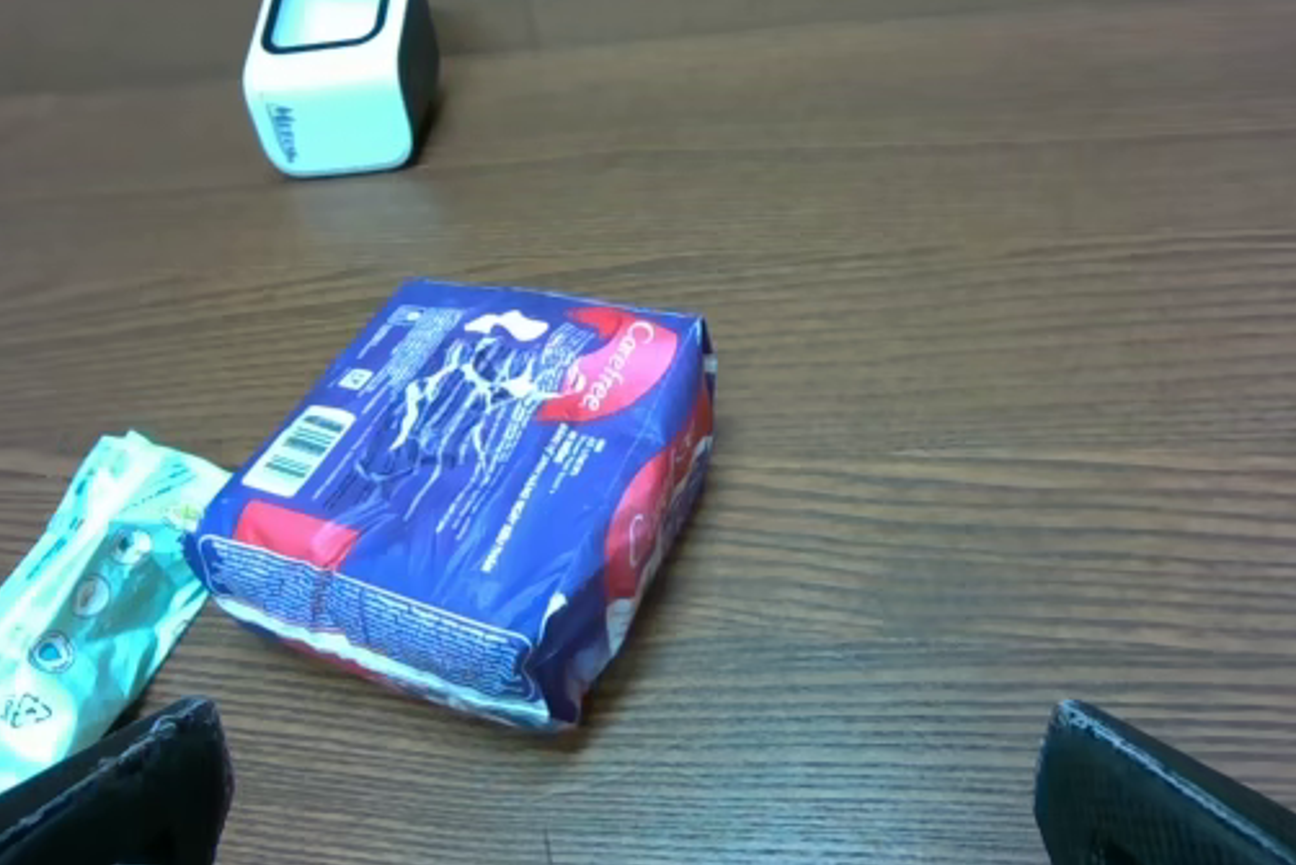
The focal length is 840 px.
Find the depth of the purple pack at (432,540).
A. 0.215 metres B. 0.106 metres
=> A
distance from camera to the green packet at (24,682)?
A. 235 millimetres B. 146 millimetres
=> A
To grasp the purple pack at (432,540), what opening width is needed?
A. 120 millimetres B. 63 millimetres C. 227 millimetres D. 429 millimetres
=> A
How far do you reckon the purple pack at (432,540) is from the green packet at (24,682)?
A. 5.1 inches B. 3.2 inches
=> A
